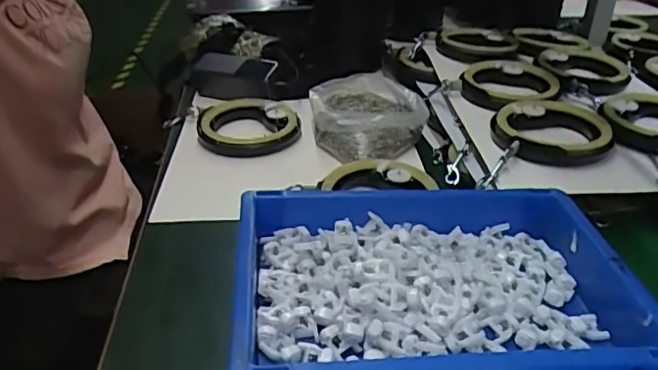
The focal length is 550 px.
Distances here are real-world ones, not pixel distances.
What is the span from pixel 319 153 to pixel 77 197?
307 millimetres

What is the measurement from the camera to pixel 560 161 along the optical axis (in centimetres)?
58.7

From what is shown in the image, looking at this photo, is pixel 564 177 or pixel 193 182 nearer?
pixel 564 177

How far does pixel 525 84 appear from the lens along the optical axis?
754 millimetres

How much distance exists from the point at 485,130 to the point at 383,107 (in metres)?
0.132

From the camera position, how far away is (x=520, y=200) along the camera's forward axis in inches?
20.47

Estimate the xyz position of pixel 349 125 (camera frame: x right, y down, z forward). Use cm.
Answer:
(2.4, -7.2, 66.7)

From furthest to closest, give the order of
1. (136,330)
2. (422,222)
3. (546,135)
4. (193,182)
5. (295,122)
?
(193,182) → (295,122) → (546,135) → (422,222) → (136,330)

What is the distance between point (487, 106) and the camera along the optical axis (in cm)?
70.2

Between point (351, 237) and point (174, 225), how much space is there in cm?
19.9

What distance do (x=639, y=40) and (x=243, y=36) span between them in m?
0.732

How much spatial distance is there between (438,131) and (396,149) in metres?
0.112

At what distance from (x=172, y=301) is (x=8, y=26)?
1.186 feet

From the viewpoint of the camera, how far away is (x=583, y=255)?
1.571 ft

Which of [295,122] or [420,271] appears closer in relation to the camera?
[420,271]

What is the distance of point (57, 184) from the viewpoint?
664 mm

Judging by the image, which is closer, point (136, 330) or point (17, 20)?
point (136, 330)

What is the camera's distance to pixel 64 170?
66.8cm

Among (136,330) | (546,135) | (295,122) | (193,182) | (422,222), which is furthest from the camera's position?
(193,182)

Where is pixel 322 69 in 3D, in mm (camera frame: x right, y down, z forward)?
(-11, -193, 926)

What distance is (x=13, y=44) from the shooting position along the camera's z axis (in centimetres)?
58.8

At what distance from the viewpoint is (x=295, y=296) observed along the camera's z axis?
1.427 feet

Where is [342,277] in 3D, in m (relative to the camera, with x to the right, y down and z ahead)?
(0.011, 0.076, 0.451)
